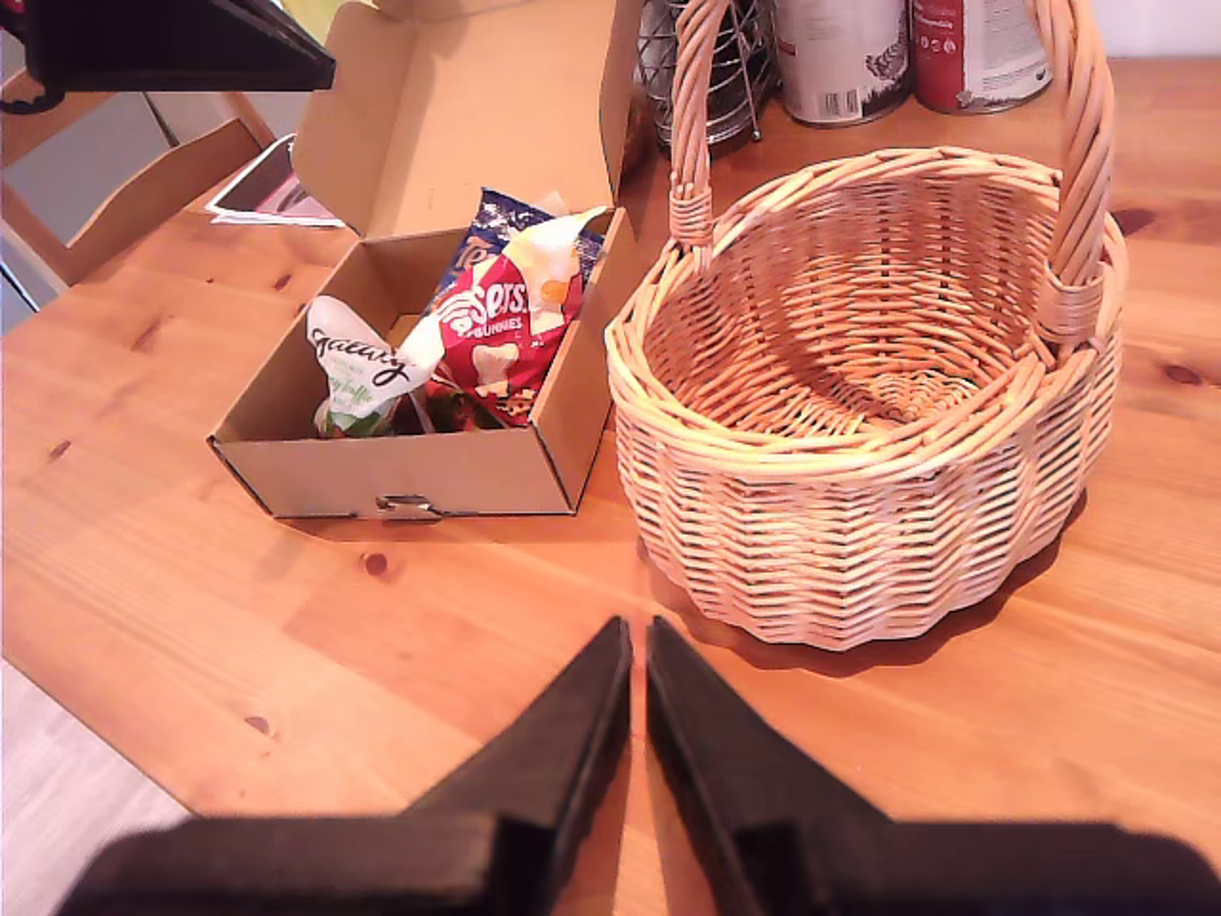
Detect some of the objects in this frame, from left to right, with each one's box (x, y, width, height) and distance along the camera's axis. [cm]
wooden chair: [0, 71, 275, 221]; 91.7 cm
cardboard box: [210, 0, 433, 519]; 63.5 cm
white snack bag: [307, 296, 138, 141]; 45.5 cm
blue snack bag: [425, 187, 178, 126]; 53.1 cm
red snack bag: [433, 208, 170, 218]; 44.8 cm
wicker basket: [607, 0, 521, 649]; 44.4 cm
metal can: [775, 0, 135, 126]; 63.5 cm
metal can: [912, 0, 139, 114]; 61.1 cm

